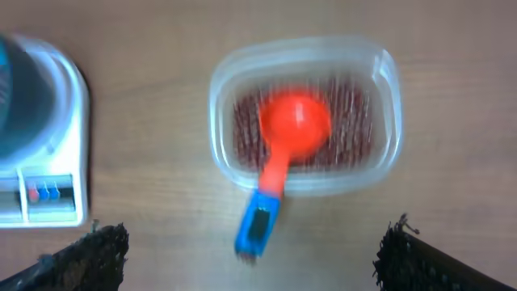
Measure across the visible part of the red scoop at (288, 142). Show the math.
Actual span ≈ 5.2 cm
Edge pixels: (265, 142), (323, 143)
Span in pixels = √((323 − 265)² + (143 − 142)²) = 58 px
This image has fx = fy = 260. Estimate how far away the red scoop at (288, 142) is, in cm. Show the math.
Depth = focal length × actual span ÷ span in pixels = 260 × 5.2 ÷ 58 = 23.3 cm
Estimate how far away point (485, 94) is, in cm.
26.5
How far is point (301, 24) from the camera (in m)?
0.304
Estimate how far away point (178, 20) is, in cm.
33.1
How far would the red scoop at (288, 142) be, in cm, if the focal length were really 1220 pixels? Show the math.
Depth = focal length × actual span ÷ span in pixels = 1220 × 5.2 ÷ 58 = 109.4 cm
